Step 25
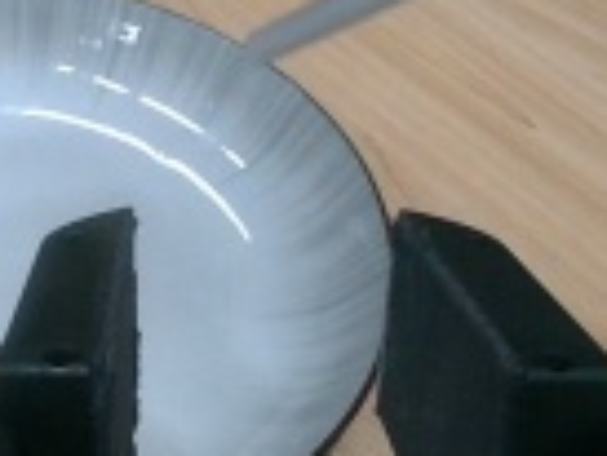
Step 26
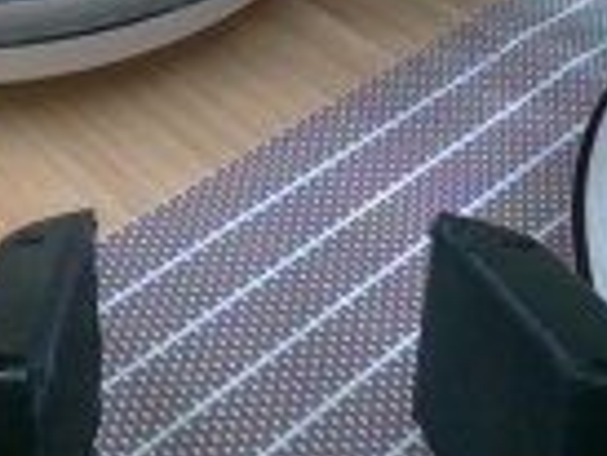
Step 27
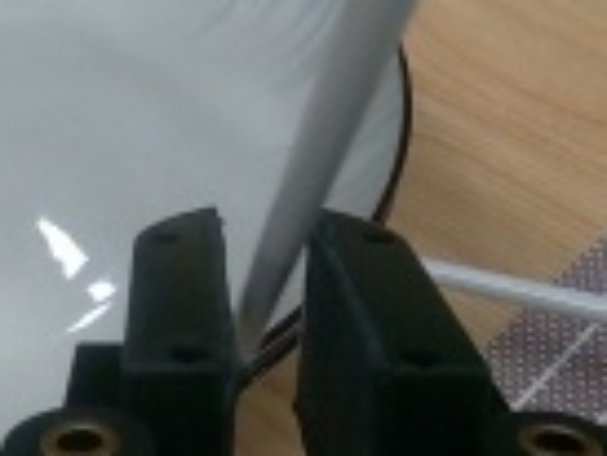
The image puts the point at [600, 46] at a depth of 11 in.
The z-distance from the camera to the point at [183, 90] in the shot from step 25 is 11 in.
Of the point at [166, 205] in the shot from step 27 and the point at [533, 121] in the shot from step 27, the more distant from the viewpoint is the point at [533, 121] in the shot from step 27.
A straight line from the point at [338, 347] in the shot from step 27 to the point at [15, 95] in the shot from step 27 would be 6 in long.
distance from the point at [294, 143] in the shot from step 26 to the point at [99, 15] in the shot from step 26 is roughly 2 in
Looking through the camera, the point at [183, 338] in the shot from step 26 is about 6 in away.
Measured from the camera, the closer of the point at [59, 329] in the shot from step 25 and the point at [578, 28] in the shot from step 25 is the point at [59, 329] in the shot from step 25.
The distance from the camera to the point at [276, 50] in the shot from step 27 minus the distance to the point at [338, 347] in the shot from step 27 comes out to 5 in.
